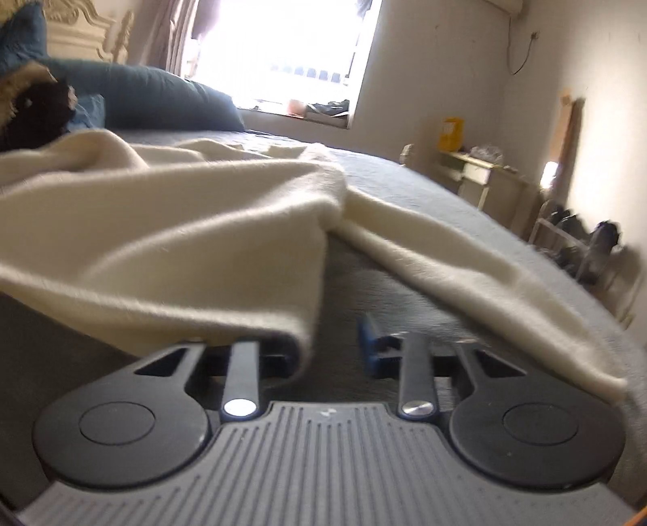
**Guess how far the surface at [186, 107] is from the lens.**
1.02 meters.

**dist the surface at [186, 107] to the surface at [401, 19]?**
1.78 meters.

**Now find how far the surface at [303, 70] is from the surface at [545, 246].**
2.52 meters.

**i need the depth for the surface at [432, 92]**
1.93 meters.

